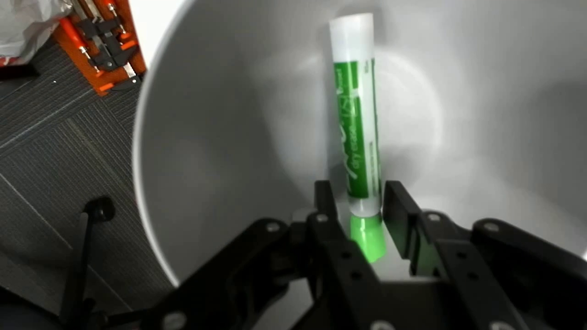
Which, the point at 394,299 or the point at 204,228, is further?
the point at 204,228

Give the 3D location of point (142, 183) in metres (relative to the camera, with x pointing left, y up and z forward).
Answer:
(0.049, -0.005, 0.107)

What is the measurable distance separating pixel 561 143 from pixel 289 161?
4.63 inches

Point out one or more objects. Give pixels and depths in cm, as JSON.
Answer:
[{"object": "green marker", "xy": [358, 137], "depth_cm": 15.1}]

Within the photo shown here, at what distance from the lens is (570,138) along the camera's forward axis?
0.134 metres

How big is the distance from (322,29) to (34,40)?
2.863 feet

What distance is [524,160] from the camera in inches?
5.96

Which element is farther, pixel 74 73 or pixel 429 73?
pixel 74 73

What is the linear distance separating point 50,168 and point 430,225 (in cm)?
106.7

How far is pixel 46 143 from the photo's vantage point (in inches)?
35.08

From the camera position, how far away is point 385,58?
16.3 cm

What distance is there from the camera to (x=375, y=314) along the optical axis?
0.073 metres

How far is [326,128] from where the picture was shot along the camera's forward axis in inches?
6.79

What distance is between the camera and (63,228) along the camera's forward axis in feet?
3.186

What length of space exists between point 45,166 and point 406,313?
108.8cm

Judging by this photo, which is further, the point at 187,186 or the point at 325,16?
the point at 325,16

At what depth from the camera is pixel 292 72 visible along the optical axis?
15.9 cm

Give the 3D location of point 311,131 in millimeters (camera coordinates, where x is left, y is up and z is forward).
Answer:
(-8, 18, 172)
